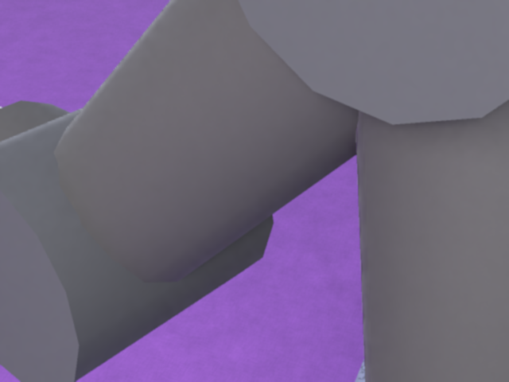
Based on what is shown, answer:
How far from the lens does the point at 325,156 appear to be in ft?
0.91

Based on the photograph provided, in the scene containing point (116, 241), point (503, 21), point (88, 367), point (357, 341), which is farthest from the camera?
point (357, 341)

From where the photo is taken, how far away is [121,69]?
315mm

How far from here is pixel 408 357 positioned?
0.26 m

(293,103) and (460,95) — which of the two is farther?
(293,103)

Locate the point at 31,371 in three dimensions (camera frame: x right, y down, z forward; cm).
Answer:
(-9.7, 7.8, 38.4)

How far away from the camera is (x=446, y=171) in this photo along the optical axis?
226mm

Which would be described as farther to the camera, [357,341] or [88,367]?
[357,341]

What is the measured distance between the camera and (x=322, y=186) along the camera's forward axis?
185.6 cm

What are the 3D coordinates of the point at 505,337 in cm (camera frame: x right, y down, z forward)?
(6.9, 4.0, 24.2)

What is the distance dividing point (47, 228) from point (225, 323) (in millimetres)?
1169

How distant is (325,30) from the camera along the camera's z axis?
0.692 ft

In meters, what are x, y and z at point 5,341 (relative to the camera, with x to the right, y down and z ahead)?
(-0.110, 0.066, 0.391)

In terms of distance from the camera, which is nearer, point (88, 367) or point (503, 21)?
point (503, 21)

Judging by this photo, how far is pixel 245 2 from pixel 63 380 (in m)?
0.20

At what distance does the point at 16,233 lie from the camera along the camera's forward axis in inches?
13.47

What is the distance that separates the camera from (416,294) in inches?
9.78

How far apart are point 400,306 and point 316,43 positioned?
8.5 centimetres

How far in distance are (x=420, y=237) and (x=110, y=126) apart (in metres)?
0.12

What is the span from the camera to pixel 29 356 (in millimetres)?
379

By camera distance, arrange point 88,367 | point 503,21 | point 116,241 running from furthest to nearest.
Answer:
point 88,367
point 116,241
point 503,21

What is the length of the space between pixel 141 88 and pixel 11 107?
6.23 inches

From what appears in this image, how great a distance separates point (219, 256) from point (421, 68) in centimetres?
21.2
